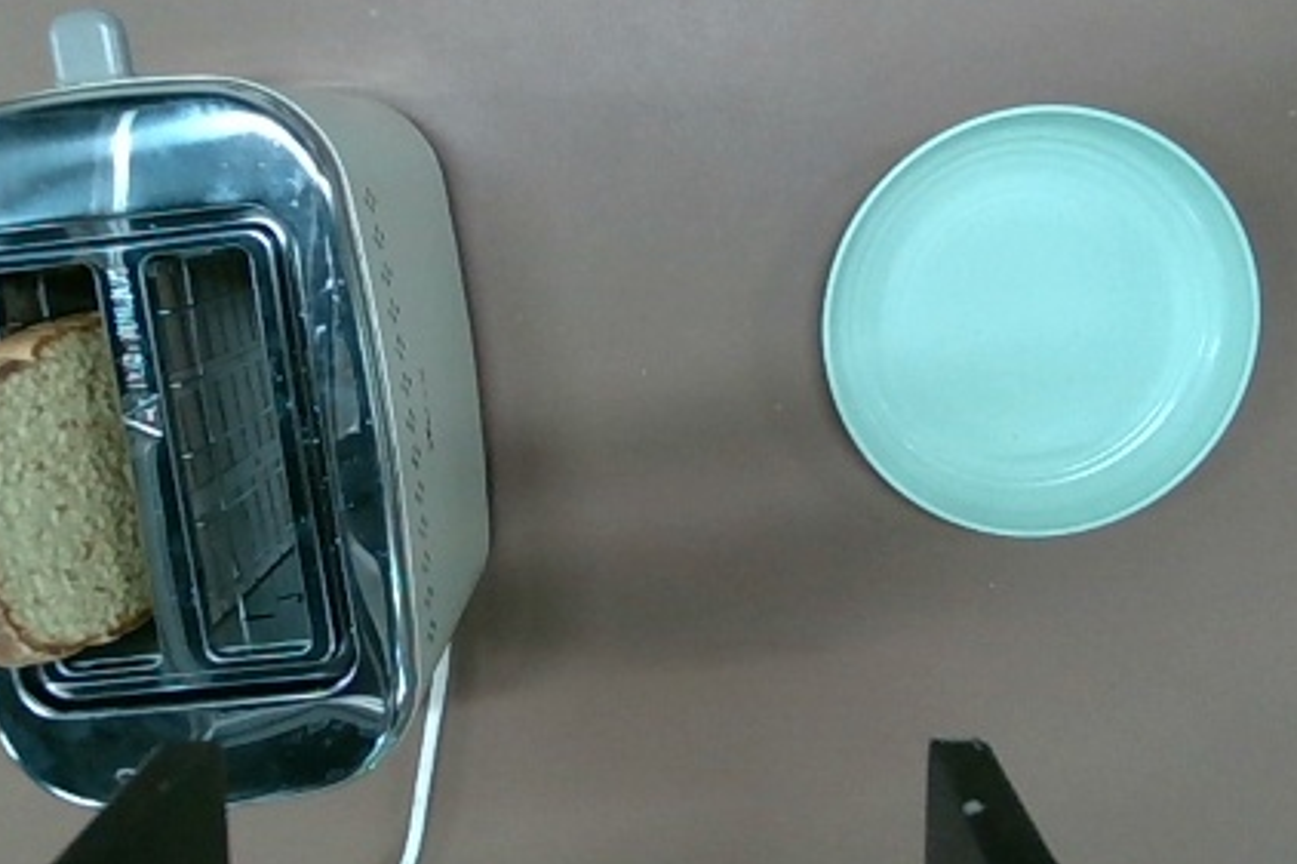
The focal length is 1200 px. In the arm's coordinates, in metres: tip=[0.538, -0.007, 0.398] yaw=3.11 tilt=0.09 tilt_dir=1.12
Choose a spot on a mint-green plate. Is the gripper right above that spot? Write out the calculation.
Mint-green plate: pixel (1046, 287)
Spot straight below the gripper: (663, 303)
Gap right in the image: about 0.180 m
Gap up in the image: about 0.004 m
Image right, in the arm's axes = (cos(yaw), sin(yaw)) = (cos(3.11), sin(3.11)) = (-1.000, 0.032)
Image up, in the arm's axes = (-sin(yaw), cos(yaw)) = (-0.032, -1.000)
Move = gap right * image right + gap up * image up = 0.180 * (-1.000, 0.032) + 0.004 * (-0.032, -1.000) = (-0.180, 0.002) m
Target = tip + move = (0.538, -0.007) + (-0.180, 0.002) = (0.358, -0.005) m
Length of the move = sqrt((-0.180)^2 + 0.002^2) = 0.180 m
Lined up (within 0.02 m)? 0.180 >= 0.02, so no
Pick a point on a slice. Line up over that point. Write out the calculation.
Slice: pixel (26, 502)
Spot straight below the gripper: (663, 303)
Gap right in the image: about -0.192 m
Gap up in the image: about -0.026 m
Image right, in the arm's axes = (cos(yaw), sin(yaw)) = (cos(3.11), sin(3.11)) = (-1.000, 0.032)
Image up, in the arm's axes = (-sin(yaw), cos(yaw)) = (-0.032, -1.000)
Move = gap right * image right + gap up * image up = -0.192 * (-1.000, 0.032) + (-0.026) * (-0.032, -1.000) = (0.193, 0.020) m
Target = tip + move = (0.538, -0.007) + (0.193, 0.020) = (0.731, 0.013) m
Length of the move = sqrt(0.193^2 + 0.020^2) = 0.194 m
Lined up before the move (within 0.02 m)? 0.194 >= 0.02, so no
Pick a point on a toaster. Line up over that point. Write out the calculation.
Toaster: pixel (253, 232)
Spot straight below the gripper: (663, 303)
Gap right in the image: about -0.124 m
Gap up in the image: about 0.054 m
Image right, in the arm's axes = (cos(yaw), sin(yaw)) = (cos(3.11), sin(3.11)) = (-1.000, 0.032)
Image up, in the arm's axes = (-sin(yaw), cos(yaw)) = (-0.032, -1.000)
Move = gap right * image right + gap up * image up = -0.124 * (-1.000, 0.032) + 0.054 * (-0.032, -1.000) = (0.122, -0.058) m
Target = tip + move = (0.538, -0.007) + (0.122, -0.058) = (0.660, -0.065) m
Length of the move = sqrt(0.122^2 + (-0.058)^2) = 0.135 m
Lined up before the move (within 0.02 m)? 0.135 >= 0.02, so no
